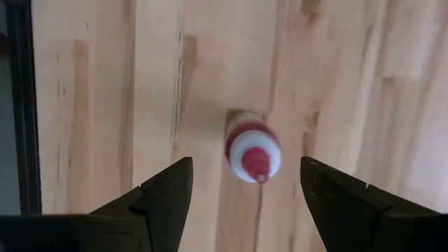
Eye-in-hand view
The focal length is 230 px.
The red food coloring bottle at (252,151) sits 0.9 cm from the gripper's fingertips.
